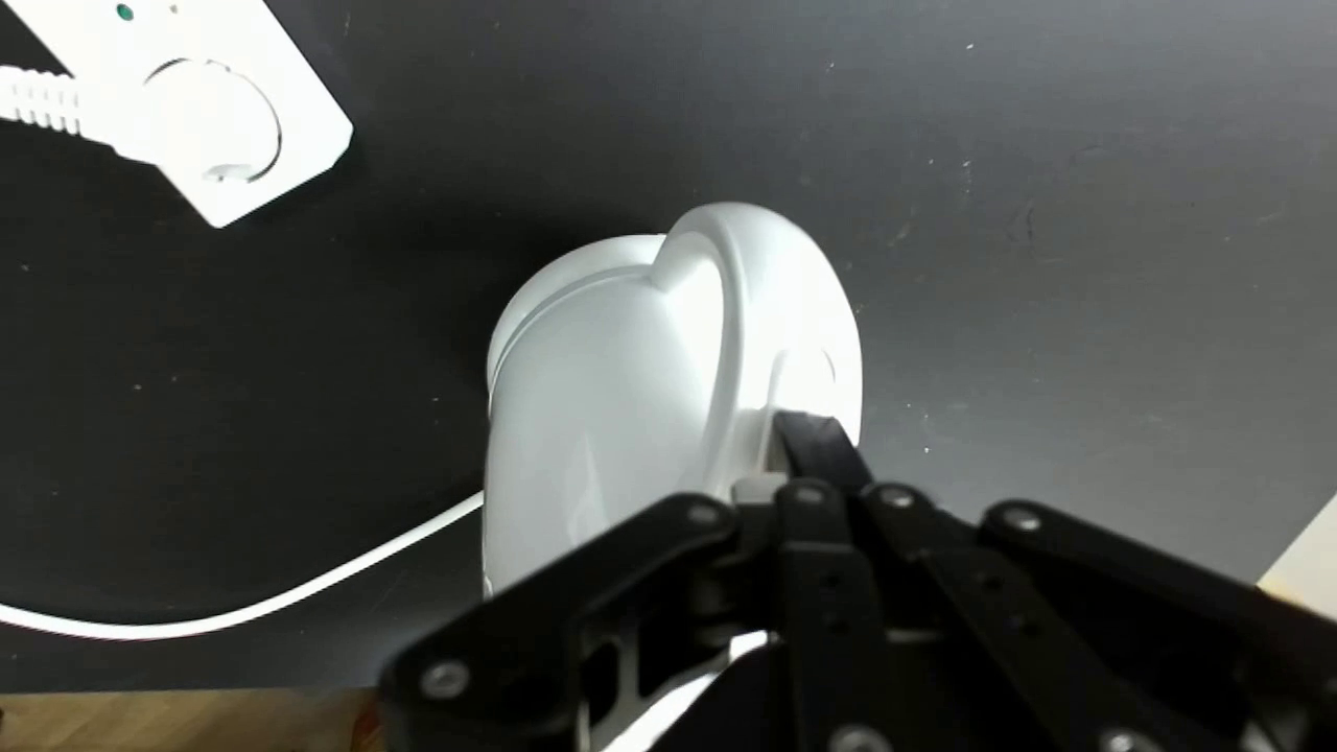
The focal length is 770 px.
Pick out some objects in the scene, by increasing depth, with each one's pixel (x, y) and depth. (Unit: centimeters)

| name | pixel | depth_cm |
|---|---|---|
| white power strip | [216, 94] | 23.2 |
| white power cable | [205, 119] | 23.3 |
| white power plug | [206, 120] | 23.3 |
| white power cable | [15, 616] | 37.6 |

